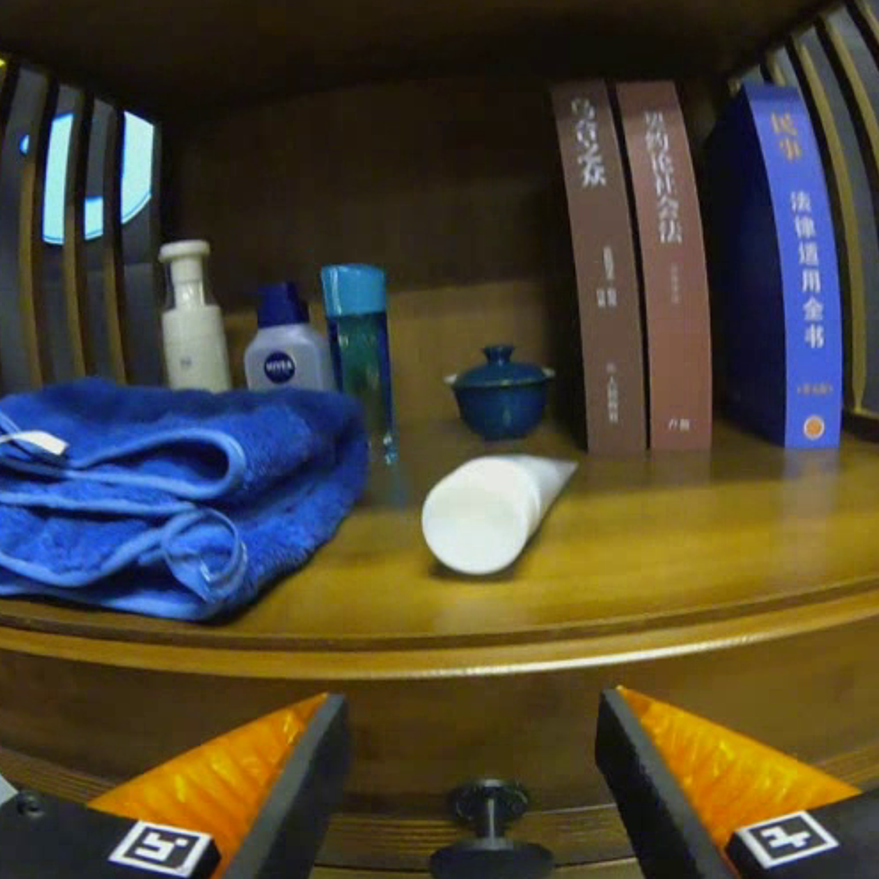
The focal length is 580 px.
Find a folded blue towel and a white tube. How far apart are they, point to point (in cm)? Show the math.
Folded blue towel: at (148, 494), depth ~ 17.6 cm
White tube: at (492, 512), depth ~ 18.2 cm
Gap in the image plane ~ 11.6 cm
Depth gap = 18.2 - 17.6 = 0.6 cm
Total distance = sqrt(gap in the image plane**2 + depth gap**2) = sqrt(11.6**2 + 0.6**2) = 11.6 cm
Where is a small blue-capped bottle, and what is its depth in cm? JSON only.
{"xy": [286, 341], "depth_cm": 36.7}
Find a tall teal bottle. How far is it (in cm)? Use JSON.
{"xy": [357, 352], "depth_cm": 34.5}
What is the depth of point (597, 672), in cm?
14.0
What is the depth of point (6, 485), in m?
0.178
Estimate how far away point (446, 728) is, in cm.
14.4
